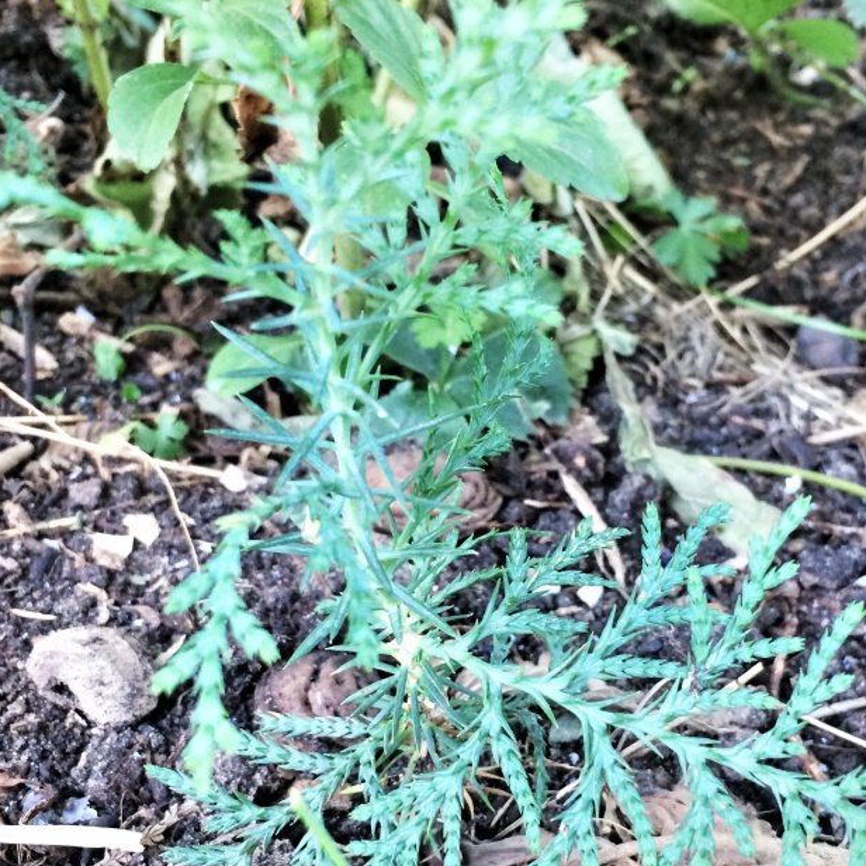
Find the distance between the small rock at (93, 674) and the camera. (Unit: cm) -> Measured from the camera, the small rock at (93, 674) is 30.3 centimeters away.
How far is the surface at (818, 194) from where the picture was taken (cm)? -> From the lens, the surface at (818, 194) is about 43.7 centimeters away.
Which is closest to the camera between the surface at (117, 730) and the surface at (776, 277)? -> The nearer to the camera, of the surface at (117, 730) and the surface at (776, 277), is the surface at (117, 730).
